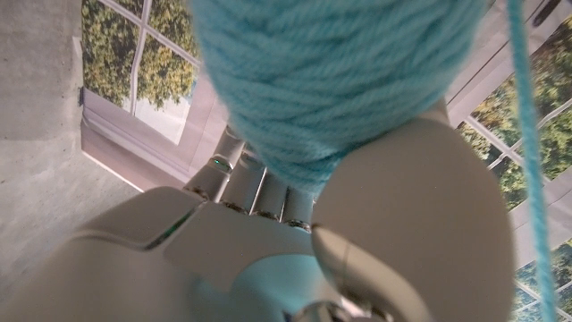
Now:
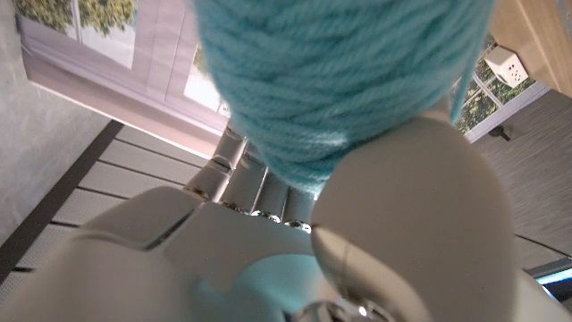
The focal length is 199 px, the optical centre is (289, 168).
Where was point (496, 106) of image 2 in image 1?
out of view
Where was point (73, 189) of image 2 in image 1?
hidden
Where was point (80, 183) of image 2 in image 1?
hidden
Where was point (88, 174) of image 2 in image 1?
hidden
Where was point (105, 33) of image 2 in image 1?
[159, 106]
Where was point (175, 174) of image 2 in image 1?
hidden
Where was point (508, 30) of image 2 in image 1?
out of view
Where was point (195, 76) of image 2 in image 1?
hidden
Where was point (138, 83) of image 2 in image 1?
[183, 161]
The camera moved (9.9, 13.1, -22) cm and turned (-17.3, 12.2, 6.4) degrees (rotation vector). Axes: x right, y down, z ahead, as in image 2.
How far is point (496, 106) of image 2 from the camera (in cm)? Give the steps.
In image 1: out of view, so can't triangulate
Depth by eye: about 83.5 cm
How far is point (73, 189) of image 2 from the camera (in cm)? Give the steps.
In image 1: hidden, so can't triangulate
Depth by eye: about 108.6 cm
